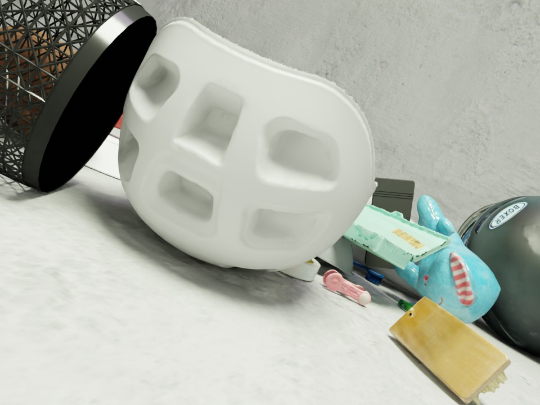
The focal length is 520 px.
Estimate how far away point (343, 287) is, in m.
0.574
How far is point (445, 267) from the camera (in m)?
0.648
